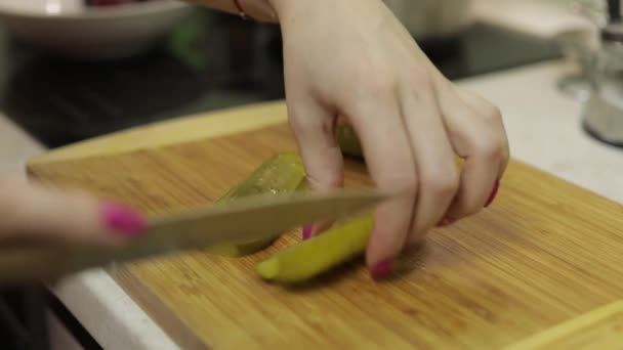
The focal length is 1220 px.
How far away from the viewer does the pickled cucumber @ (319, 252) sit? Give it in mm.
599 millimeters

